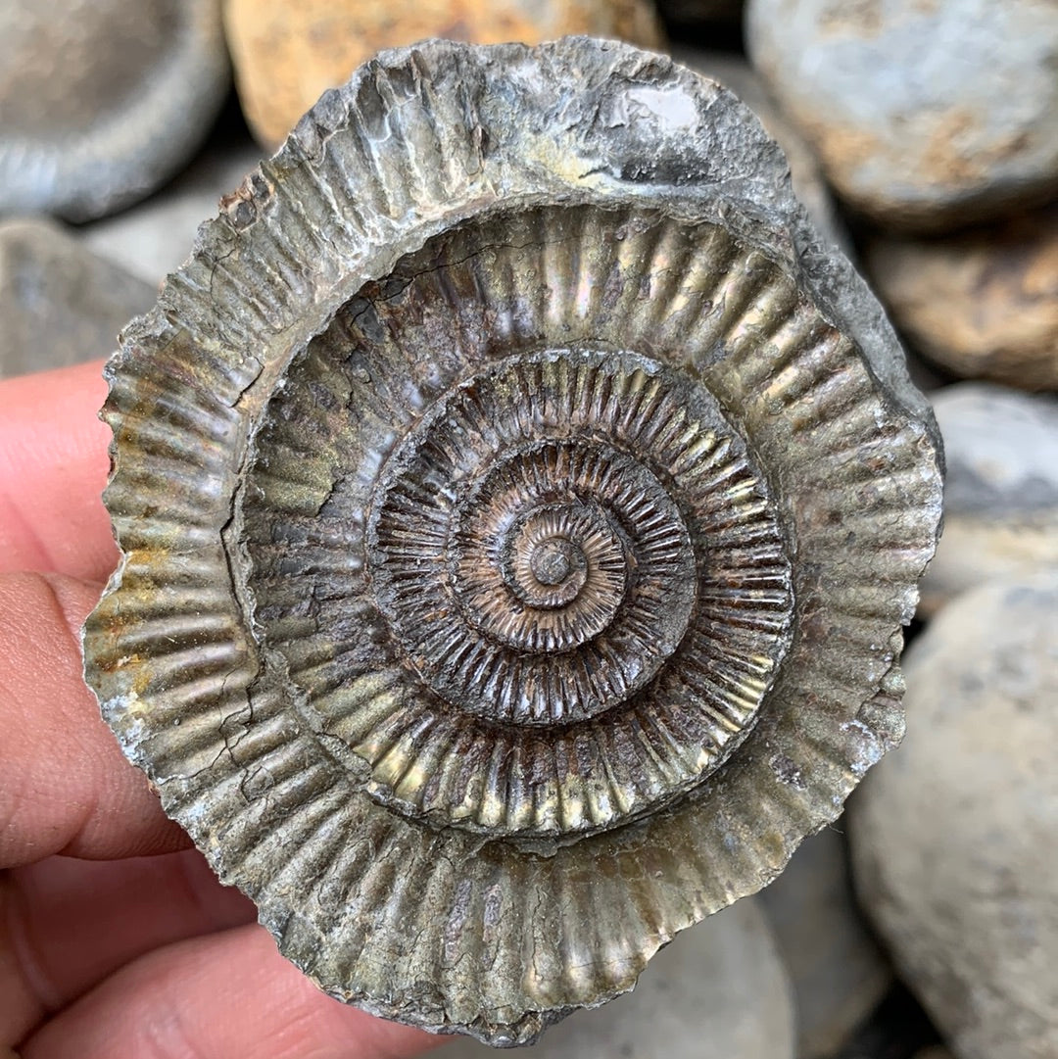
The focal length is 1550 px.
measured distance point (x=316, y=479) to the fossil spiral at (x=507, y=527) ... 15 millimeters
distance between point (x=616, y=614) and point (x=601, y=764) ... 12 millimeters
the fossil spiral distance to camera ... 109 millimeters
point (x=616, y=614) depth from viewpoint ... 109 millimeters
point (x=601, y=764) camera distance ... 113 millimeters
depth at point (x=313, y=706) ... 113 millimeters
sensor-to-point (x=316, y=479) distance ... 112 millimeters
